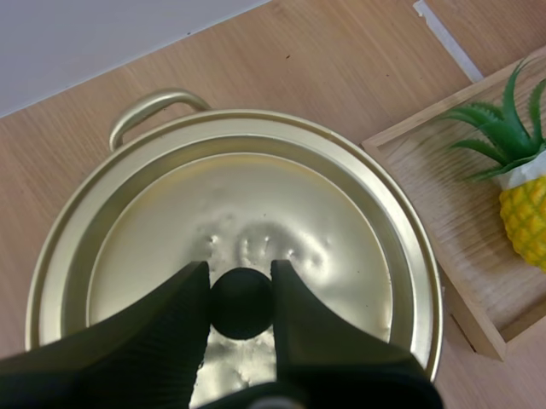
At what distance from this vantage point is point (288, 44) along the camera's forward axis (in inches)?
10.53

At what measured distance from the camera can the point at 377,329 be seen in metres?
0.15

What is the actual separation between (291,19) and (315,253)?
21.3 centimetres

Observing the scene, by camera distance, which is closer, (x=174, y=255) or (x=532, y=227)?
(x=174, y=255)

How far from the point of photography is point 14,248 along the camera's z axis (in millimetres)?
217

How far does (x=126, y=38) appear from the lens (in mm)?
259

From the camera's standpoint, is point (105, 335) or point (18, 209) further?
point (18, 209)

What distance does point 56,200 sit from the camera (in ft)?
0.74

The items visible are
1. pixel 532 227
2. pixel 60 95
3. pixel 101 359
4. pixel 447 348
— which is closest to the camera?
pixel 101 359

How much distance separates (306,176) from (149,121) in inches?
5.62

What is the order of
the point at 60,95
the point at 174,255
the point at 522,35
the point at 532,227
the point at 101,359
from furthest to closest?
the point at 522,35
the point at 60,95
the point at 532,227
the point at 174,255
the point at 101,359

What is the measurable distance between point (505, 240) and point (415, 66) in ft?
0.50

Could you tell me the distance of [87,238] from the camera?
0.455 feet

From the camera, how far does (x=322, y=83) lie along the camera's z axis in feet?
0.86

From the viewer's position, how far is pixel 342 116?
10.05 inches

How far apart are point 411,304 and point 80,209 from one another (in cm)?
15.4

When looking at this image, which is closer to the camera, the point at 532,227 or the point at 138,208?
the point at 138,208

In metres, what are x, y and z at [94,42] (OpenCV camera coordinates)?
(-0.145, -0.127, 0.257)

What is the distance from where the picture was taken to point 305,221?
159 millimetres

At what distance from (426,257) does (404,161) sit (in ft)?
0.33

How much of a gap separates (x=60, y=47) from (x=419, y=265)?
297 mm

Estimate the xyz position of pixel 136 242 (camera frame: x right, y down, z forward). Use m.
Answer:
(-0.063, 0.017, 0.146)

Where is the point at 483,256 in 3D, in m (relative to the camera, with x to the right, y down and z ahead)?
(0.141, 0.037, 0.228)
